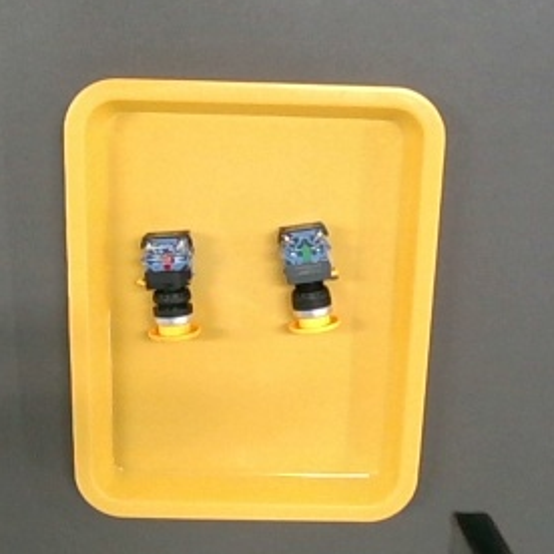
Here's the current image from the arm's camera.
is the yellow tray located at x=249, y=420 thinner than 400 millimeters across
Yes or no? Yes.
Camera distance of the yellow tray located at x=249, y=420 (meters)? 0.617 meters.
